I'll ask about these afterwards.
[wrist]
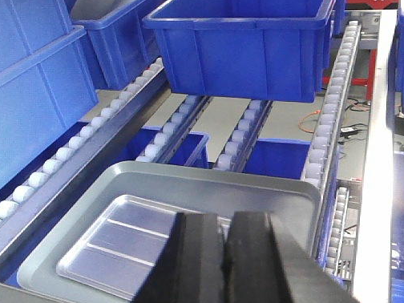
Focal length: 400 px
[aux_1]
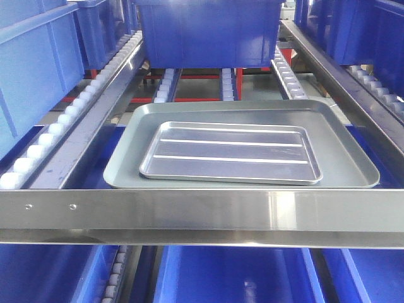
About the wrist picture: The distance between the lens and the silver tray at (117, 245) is 52.9 cm.
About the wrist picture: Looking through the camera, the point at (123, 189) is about 62.3 cm away.
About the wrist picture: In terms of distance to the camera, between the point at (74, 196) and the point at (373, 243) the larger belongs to the point at (74, 196).
